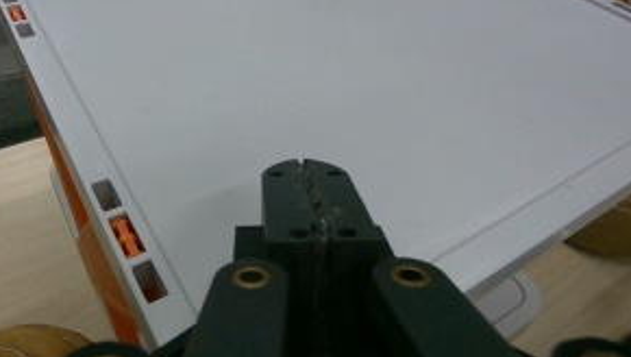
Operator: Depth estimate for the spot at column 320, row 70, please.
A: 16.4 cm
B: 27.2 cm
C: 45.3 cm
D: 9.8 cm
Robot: A
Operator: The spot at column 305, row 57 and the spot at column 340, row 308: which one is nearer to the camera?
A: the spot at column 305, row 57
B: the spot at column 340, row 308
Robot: B
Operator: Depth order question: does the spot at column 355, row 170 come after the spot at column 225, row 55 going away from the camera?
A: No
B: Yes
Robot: A
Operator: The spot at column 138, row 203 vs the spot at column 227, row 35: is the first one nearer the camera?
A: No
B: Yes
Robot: B
